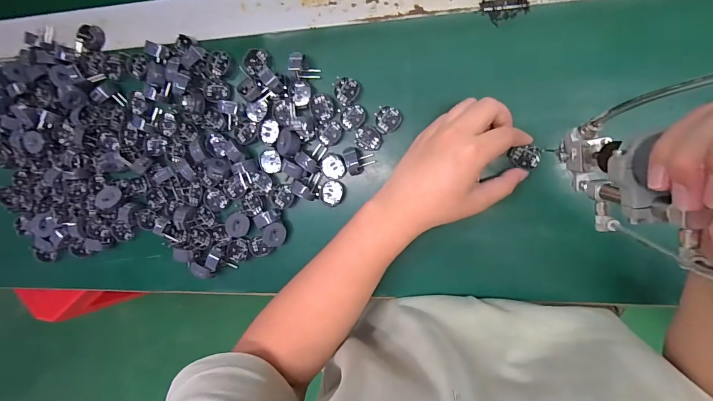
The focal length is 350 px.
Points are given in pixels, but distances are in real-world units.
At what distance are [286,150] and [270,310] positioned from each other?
169mm

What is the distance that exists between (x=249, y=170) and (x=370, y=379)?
24.7 cm

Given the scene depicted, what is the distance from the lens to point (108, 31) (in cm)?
41.6

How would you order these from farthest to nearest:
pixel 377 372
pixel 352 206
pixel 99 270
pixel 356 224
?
pixel 99 270 > pixel 352 206 > pixel 356 224 > pixel 377 372

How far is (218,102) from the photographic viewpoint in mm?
389

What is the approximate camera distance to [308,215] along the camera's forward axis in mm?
402

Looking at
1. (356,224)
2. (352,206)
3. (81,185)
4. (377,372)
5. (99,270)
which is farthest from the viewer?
(99,270)

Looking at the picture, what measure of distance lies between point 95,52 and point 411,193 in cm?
40.4

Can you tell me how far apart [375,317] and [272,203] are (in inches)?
7.15

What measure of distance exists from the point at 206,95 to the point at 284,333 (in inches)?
10.58

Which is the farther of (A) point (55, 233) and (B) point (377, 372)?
(A) point (55, 233)

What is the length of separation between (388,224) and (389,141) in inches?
3.98

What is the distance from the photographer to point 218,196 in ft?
1.346

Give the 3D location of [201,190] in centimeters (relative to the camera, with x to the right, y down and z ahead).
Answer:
(-18.0, -1.1, 41.3)

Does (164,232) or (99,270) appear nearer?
(164,232)

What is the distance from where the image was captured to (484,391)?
0.263 metres

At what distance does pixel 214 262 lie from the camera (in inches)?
15.98

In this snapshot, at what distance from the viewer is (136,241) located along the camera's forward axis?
0.445m

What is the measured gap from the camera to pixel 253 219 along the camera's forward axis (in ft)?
1.298

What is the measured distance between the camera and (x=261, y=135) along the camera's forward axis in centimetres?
39.4

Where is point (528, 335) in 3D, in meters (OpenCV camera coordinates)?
(0.152, 0.120, 0.308)

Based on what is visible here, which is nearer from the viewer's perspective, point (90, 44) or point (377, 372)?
point (377, 372)

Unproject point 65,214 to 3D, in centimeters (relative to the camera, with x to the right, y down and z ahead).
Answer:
(-35.9, 1.7, 44.1)
